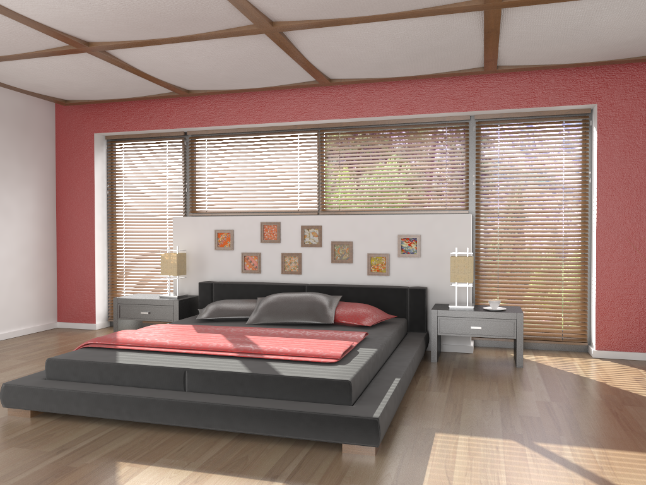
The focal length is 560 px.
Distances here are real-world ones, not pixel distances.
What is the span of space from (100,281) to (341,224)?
9.25 feet

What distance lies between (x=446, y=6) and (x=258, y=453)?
2674 millimetres

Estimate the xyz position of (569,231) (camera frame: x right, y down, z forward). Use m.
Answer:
(2.14, -0.10, 4.86)

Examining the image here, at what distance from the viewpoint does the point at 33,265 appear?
19.1 ft

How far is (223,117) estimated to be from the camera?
5.55m

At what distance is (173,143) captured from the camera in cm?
590

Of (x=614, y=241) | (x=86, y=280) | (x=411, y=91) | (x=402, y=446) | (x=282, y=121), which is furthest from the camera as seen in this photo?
(x=86, y=280)

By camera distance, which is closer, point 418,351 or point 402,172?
point 418,351

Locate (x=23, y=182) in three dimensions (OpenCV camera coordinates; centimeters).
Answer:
(-305, -61, 569)

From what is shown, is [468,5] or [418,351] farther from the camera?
[418,351]

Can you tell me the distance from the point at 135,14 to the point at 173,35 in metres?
0.46

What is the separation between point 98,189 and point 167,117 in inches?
44.6

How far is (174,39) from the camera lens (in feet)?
12.5

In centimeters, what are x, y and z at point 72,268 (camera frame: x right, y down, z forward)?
(-273, 28, 609)

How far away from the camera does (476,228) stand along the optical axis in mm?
5069

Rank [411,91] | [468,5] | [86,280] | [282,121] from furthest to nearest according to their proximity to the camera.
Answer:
[86,280], [282,121], [411,91], [468,5]

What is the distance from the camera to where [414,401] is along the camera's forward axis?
345 centimetres

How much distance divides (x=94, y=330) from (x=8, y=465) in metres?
3.59

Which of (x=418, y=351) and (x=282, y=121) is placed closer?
(x=418, y=351)

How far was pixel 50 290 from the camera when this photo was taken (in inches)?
238

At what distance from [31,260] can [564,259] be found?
17.1 ft

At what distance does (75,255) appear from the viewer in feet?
19.9

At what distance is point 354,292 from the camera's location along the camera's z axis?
4.92 metres
